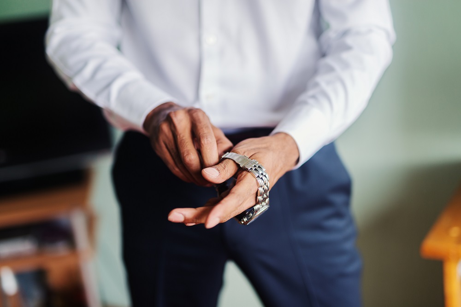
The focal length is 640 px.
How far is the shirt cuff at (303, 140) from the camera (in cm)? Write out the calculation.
Edge pixels: (315, 108), (292, 169)
True size ≈ 9.8 cm
Size in the image = √((315 - 292)² + (169 - 108)²) = 65 px
Depth = focal length × true size / size in the image = 640 × 9.8 / 65 = 96.5 cm
